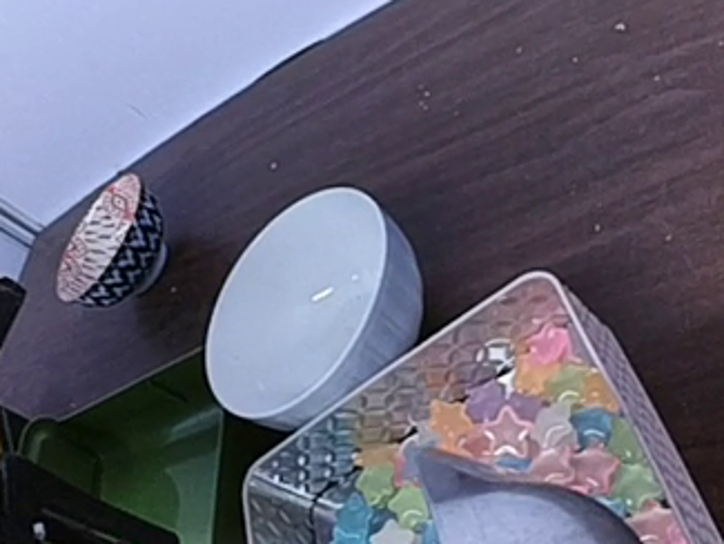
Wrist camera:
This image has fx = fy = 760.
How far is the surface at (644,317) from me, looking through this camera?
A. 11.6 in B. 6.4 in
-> A. 11.6 in
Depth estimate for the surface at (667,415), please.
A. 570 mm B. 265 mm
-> B. 265 mm
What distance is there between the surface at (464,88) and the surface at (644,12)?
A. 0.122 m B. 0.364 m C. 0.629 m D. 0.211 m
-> A. 0.122 m
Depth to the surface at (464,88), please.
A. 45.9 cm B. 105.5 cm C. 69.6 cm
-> A. 45.9 cm
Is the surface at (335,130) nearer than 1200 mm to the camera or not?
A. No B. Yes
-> B. Yes
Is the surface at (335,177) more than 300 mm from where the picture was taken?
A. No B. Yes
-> B. Yes
